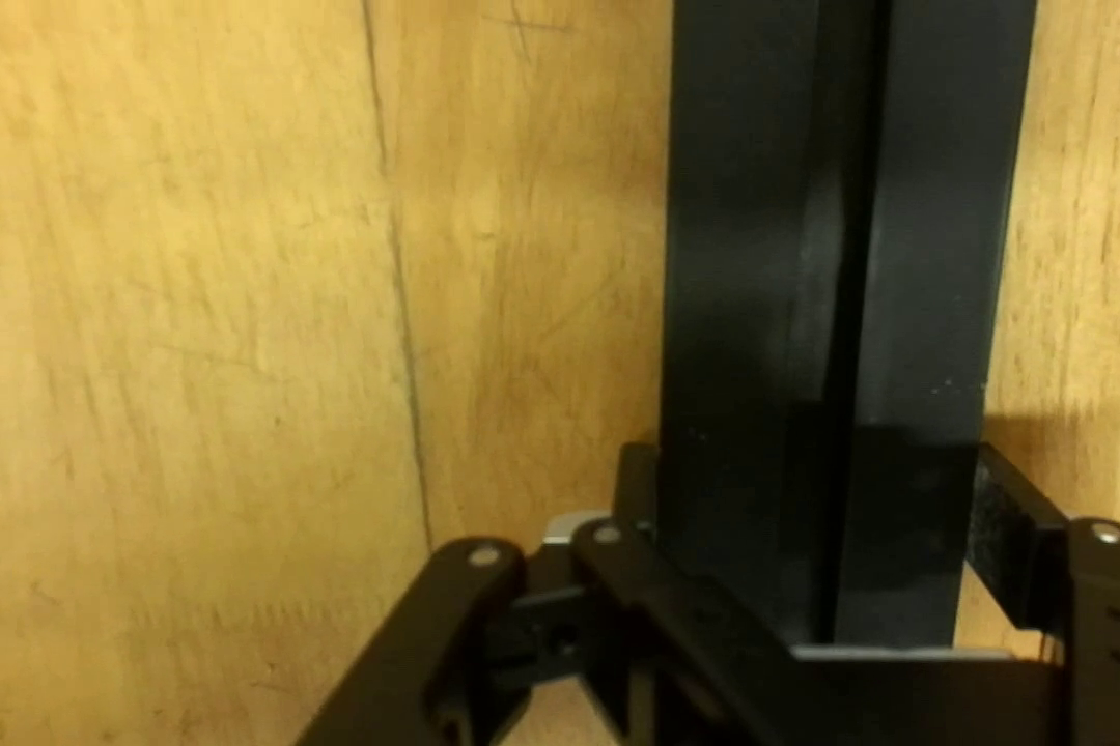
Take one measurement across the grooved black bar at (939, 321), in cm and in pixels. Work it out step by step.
True span ~ 2.6 cm
Opposite edges: (862, 311), (991, 328)
Span in pixels = sqrt((991 - 862)**2 + (328 - 311)**2) = 130 px
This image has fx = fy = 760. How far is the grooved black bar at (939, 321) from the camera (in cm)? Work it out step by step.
Depth = focal length * true span / span in pixels = 760 * 2.6 / 130 = 15.2 cm
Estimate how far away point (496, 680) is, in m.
0.112
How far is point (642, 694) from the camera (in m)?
0.101
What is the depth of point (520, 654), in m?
0.113
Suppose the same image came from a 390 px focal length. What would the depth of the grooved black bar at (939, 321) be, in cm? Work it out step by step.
Depth = focal length * true span / span in pixels = 390 * 2.6 / 130 = 7.8 cm
